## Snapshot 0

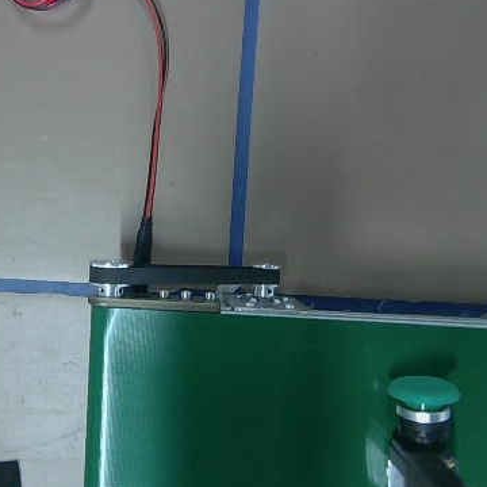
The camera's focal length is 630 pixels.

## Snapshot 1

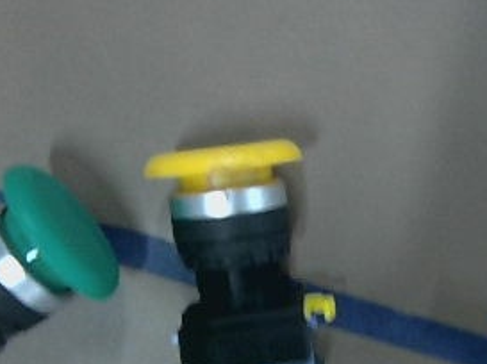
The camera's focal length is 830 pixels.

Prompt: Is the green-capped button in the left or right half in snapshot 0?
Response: Right.

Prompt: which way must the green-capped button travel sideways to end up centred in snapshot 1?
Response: Right.

